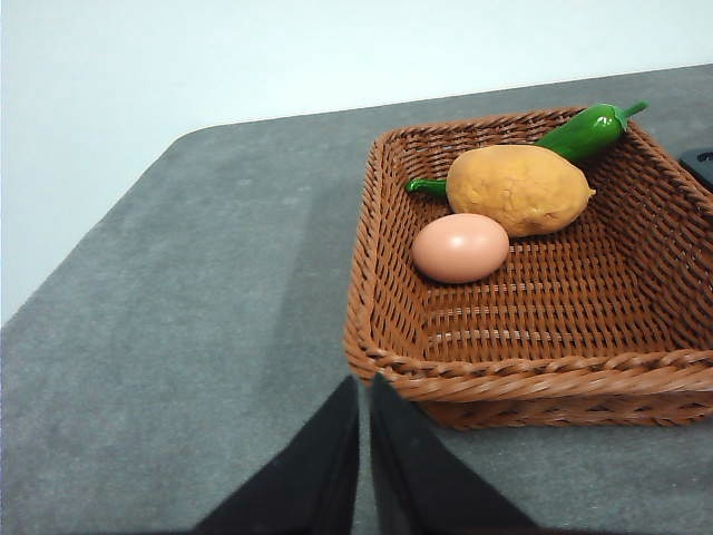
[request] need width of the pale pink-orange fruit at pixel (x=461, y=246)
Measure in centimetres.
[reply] 6.0 cm
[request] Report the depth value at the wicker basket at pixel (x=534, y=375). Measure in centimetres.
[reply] 19.2 cm
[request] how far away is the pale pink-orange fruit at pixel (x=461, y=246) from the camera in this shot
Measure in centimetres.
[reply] 30.1 cm
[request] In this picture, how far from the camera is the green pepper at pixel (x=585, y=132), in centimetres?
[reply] 36.2 cm
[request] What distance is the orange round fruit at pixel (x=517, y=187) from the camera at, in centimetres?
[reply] 32.1 cm
